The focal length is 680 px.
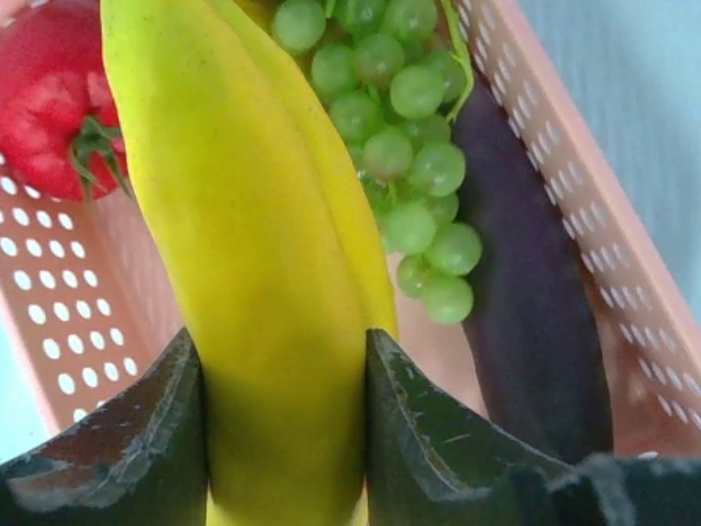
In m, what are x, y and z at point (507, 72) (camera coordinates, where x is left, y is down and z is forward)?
(-0.053, -0.065, 0.234)

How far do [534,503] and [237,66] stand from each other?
0.087 meters

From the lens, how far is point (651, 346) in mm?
240

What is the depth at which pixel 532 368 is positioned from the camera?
9.44 inches

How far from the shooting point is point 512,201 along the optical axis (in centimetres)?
25.1

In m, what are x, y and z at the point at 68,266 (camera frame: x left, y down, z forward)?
(0.125, 0.002, 0.286)

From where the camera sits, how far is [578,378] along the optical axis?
0.237 meters

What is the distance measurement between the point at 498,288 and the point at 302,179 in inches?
5.79

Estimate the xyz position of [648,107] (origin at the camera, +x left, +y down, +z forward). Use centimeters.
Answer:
(-12.0, -6.3, 28.4)

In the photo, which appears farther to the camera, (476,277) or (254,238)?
(476,277)

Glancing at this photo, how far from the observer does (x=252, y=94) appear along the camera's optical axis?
0.110 metres

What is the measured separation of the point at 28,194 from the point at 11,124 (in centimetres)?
3.6

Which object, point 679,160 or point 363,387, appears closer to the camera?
point 363,387

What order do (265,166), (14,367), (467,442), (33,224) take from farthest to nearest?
(14,367), (33,224), (265,166), (467,442)

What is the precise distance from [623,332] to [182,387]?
21.1 cm

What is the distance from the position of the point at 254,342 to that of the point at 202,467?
2.2 cm

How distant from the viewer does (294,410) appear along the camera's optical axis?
115 mm

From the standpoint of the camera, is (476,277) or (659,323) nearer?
(659,323)

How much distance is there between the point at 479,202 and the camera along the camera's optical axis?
24.9cm

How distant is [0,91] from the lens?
0.256 m

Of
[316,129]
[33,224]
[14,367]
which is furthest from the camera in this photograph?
[14,367]

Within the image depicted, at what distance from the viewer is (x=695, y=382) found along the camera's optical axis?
8.37 inches

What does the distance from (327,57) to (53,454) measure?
19.4 centimetres
